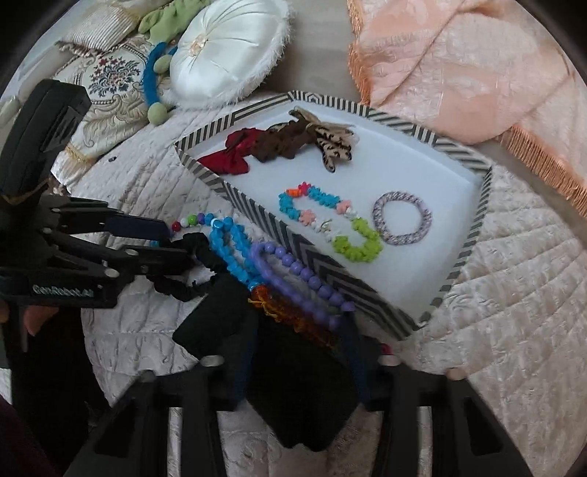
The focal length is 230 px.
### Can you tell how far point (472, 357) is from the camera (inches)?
4.4 inches

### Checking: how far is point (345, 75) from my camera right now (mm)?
351 millimetres

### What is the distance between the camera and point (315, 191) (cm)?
19.3 centimetres

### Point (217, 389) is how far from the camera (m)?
0.066 metres

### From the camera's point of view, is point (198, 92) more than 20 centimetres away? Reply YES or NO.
YES

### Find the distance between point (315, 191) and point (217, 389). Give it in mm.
171 millimetres

